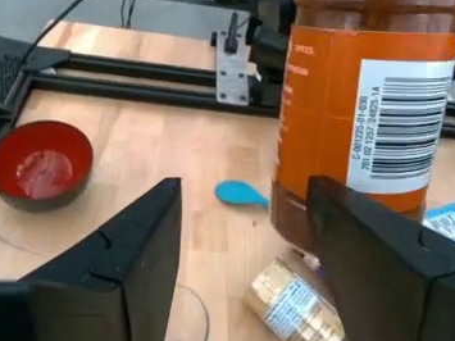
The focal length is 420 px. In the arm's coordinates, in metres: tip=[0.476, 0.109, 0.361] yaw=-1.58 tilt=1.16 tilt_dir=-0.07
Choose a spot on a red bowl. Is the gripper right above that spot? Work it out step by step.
Red bowl: pixel (41, 160)
Going straight down, the gripper lands: below the picture
Offset right in the picture ~ -0.163 m
Offset up in the picture ~ 0.257 m
Picture right, in the arm's axes = (cos(yaw), sin(yaw)) = (cos(-1.58), sin(-1.58)) = (-0.009, -1.000)
Picture up, in the arm's axes = (-sin(yaw), cos(yaw)) = (1.000, -0.009)
Move = offset right * picture right + offset up * picture up = -0.163 * (-0.009, -1.000) + 0.257 * (1.000, -0.009) = (0.258, 0.161) m
Goal = tip + move = (0.476, 0.109) + (0.258, 0.161) = (0.734, 0.270) m
Distance to move = sqrt(0.258**2 + 0.161**2) = 0.304 m
Lined up (within 0.02 m)? 0.304 >= 0.02, so no
